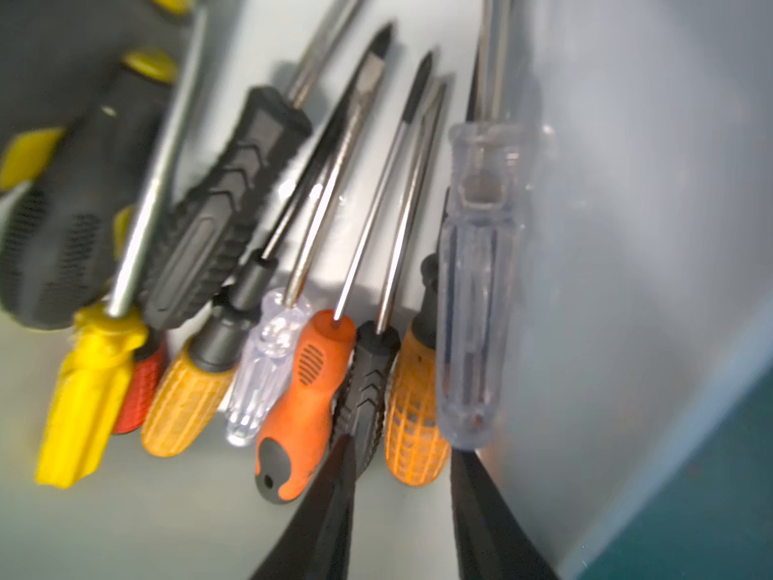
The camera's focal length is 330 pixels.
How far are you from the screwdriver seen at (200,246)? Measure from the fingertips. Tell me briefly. From the end effector fingertips to the screwdriver seen at (200,246) it is 3.4 inches.
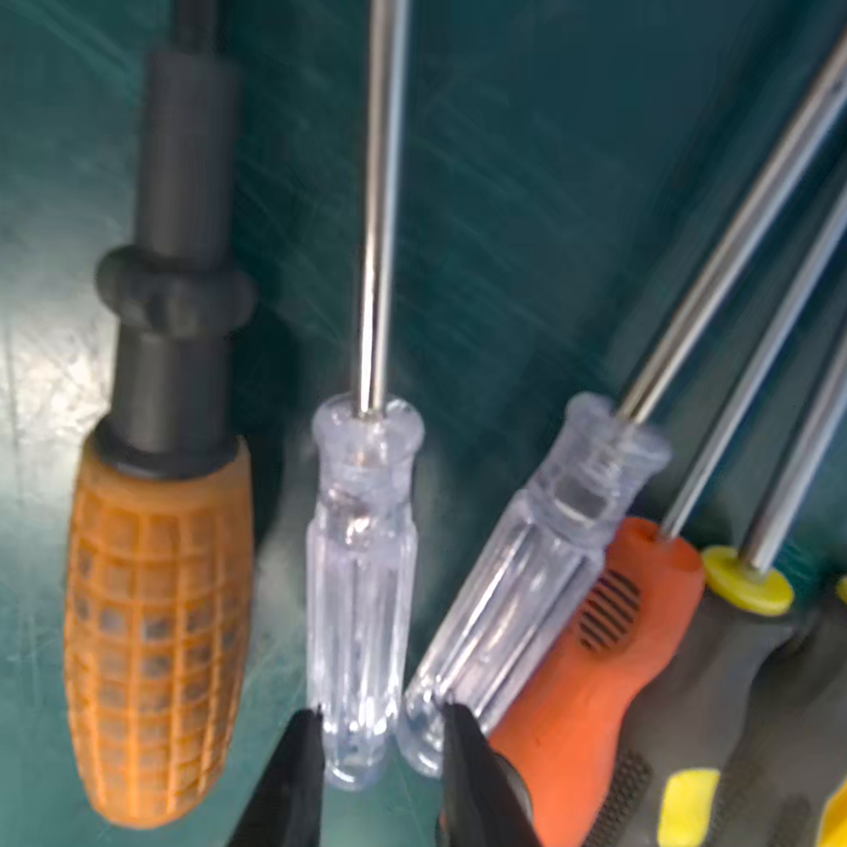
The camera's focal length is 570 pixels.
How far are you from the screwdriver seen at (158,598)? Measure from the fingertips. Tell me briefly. From the end effector fingertips to the screwdriver seen at (158,598) it is 2.0 inches.
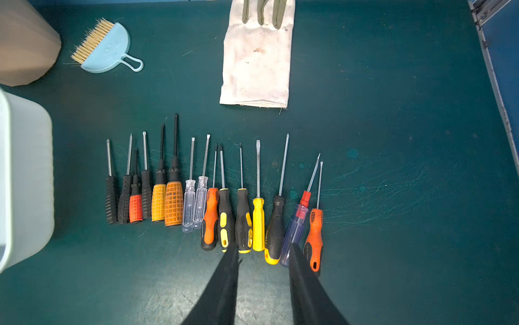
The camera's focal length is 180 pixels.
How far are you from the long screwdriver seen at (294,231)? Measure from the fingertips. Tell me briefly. From the end effector fingertips to the long screwdriver seen at (294,231) it is 7.3 inches.
